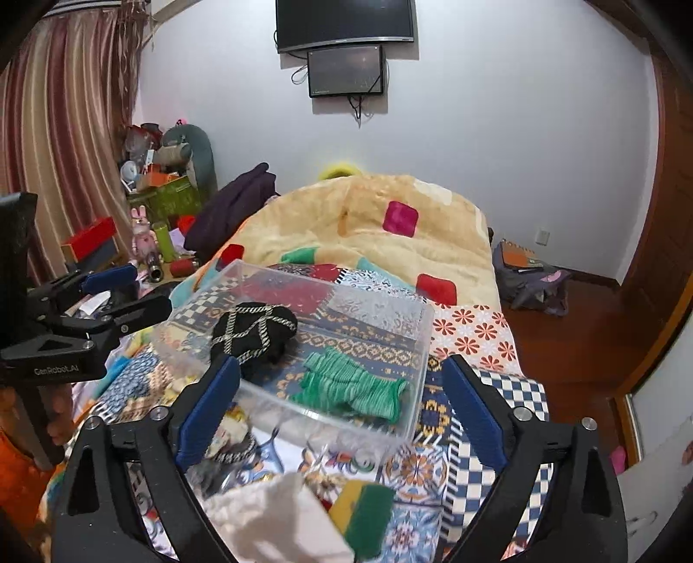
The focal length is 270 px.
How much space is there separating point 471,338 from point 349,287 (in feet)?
0.793

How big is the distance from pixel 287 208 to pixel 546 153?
4.680 ft

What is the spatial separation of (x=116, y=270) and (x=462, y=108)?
1513 mm

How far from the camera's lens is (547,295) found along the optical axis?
1067 mm

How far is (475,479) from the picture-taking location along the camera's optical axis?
0.180m

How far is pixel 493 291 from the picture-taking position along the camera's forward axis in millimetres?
542

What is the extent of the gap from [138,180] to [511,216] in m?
2.265

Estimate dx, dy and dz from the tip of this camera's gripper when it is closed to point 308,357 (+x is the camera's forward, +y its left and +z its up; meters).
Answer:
(0.156, 0.034, -0.040)

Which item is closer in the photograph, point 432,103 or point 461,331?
point 461,331

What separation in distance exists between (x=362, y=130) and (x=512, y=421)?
1.510 m

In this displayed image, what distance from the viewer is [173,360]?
0.731ft

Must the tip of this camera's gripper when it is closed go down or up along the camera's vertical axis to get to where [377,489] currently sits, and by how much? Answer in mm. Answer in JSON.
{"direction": "down", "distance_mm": 107}

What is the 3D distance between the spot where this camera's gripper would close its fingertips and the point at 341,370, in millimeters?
139

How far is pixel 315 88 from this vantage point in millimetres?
1118

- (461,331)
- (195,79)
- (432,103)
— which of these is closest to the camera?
(461,331)

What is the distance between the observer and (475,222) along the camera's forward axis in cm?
67.8

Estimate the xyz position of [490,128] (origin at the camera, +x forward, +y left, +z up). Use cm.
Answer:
(106.2, -80.5, 83.6)

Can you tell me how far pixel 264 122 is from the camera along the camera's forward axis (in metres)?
1.356

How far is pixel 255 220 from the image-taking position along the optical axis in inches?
30.86

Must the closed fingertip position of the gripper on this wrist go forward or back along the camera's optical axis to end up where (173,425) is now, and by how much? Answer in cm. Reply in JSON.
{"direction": "back", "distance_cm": 6.9}

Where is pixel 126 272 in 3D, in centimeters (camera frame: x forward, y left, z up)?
(18.9, 19.4, 1.3)

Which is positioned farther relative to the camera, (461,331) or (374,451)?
(461,331)

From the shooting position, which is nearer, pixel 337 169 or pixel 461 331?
pixel 461 331

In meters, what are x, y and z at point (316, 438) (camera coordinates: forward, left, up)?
(0.208, 0.019, -0.132)

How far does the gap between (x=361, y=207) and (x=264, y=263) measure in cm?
28.9

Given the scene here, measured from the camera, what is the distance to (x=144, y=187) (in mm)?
1208

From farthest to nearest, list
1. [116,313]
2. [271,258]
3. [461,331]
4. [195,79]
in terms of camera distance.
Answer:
[195,79], [271,258], [461,331], [116,313]
